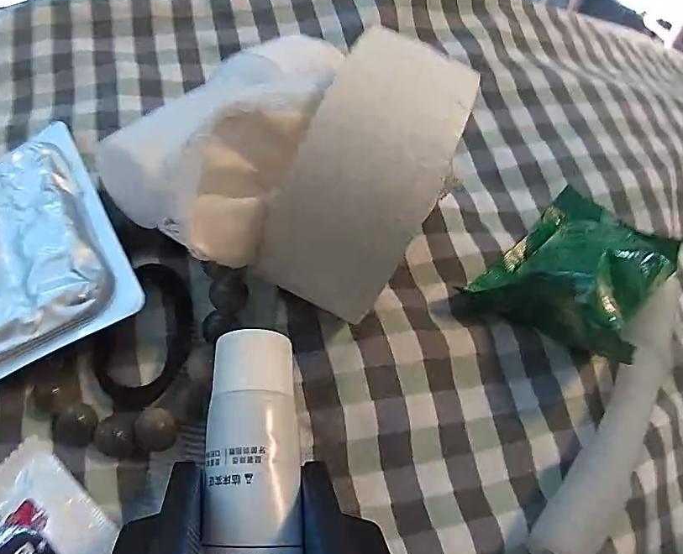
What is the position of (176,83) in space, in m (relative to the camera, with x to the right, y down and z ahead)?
(-0.066, -0.084, 0.201)

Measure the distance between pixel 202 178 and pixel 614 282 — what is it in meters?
0.12

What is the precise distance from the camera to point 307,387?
145 millimetres

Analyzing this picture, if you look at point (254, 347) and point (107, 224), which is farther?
point (107, 224)

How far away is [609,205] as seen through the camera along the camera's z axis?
20.2 centimetres

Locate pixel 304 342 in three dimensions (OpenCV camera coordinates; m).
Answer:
(-0.011, 0.020, 0.152)

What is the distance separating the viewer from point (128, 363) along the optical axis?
0.447ft

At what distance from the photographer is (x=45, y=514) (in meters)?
0.11

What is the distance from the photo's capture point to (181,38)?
0.690 ft

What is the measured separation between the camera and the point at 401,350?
15.6cm

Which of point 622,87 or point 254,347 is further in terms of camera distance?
point 622,87

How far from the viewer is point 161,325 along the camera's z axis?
14.4cm

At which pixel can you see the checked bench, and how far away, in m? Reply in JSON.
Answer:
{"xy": [559, 126], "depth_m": 0.218}

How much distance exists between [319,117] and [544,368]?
0.356 feet

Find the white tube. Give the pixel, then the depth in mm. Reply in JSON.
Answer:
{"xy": [248, 519], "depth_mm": 99}

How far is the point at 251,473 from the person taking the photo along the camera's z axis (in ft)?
0.34

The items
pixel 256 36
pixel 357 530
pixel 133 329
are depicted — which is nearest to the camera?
pixel 357 530

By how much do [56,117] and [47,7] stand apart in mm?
69

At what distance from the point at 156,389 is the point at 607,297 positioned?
136 millimetres

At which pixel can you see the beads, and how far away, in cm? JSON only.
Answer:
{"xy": [116, 432], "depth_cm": 12.5}
